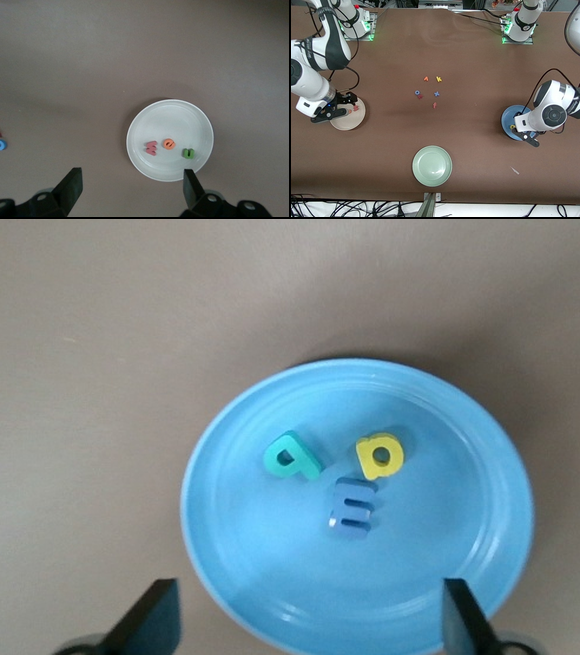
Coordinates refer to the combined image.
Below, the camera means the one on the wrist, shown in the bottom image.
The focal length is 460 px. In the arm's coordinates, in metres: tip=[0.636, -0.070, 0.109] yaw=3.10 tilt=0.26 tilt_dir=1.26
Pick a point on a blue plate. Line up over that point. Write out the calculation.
Blue plate: pixel (301, 583)
Going straight down, the gripper lands at: (335, 462)
Error right in the picture ≈ -0.024 m
Error up in the picture ≈ -0.083 m
Picture right, in the arm's axes = (cos(yaw), sin(yaw)) = (cos(3.10), sin(3.10)) = (-0.999, 0.042)
Picture up, in the arm's axes = (-sin(yaw), cos(yaw)) = (-0.042, -0.999)
Move = error right × picture right + error up × picture up = -0.024 × (-0.999, 0.042) + (-0.083) × (-0.042, -0.999) = (0.027, 0.082) m
New position = tip + move = (0.636, -0.070) + (0.027, 0.082) = (0.663, 0.012) m
Length of the move = √(0.027² + 0.082²) = 0.086 m
Lined up already (within 0.02 m)? 0.086 ≥ 0.02, so no
